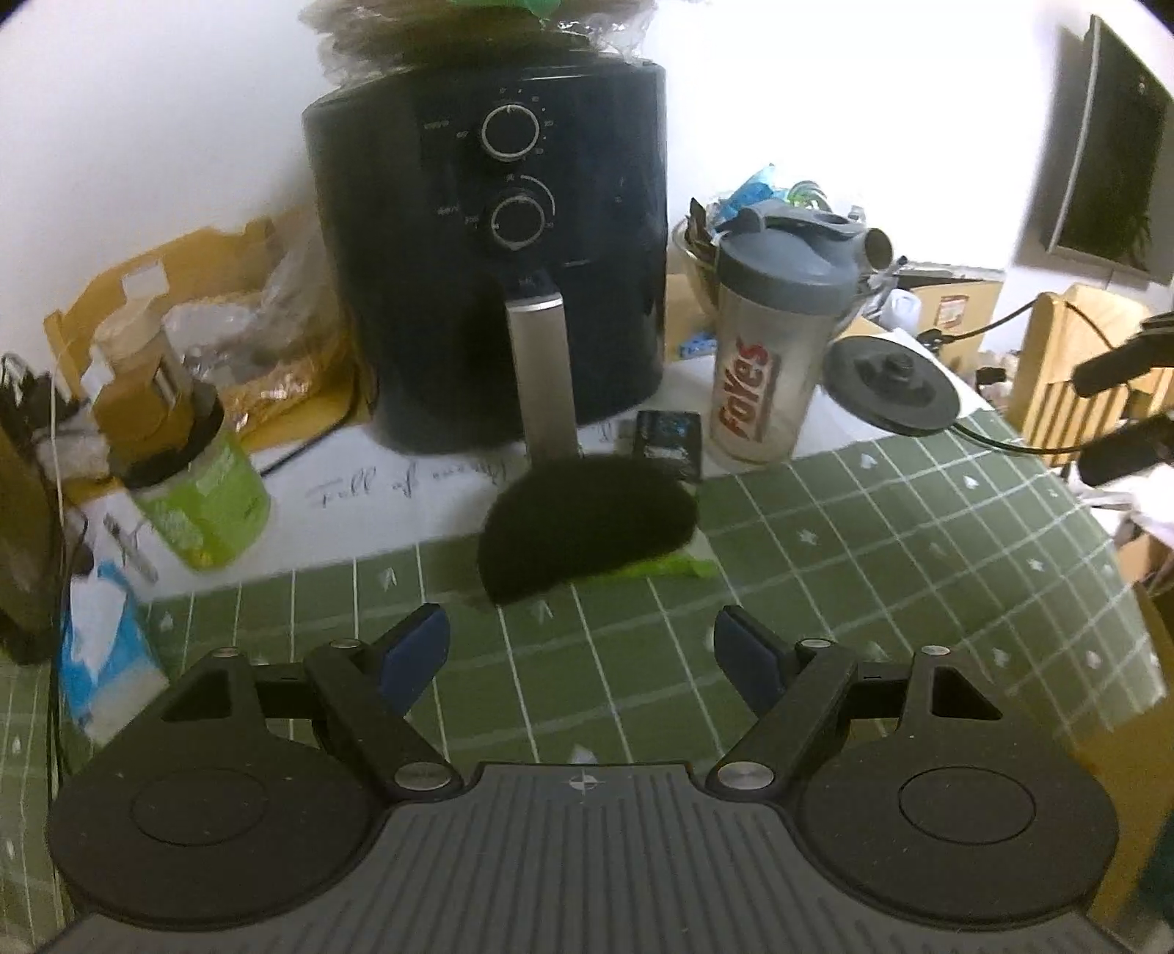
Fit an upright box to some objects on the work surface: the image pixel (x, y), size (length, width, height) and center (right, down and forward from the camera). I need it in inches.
- dark brown oval object: [569, 519]; [4.8, 2.1, 2.4]; [-0.1, 1.3, 12.5] in

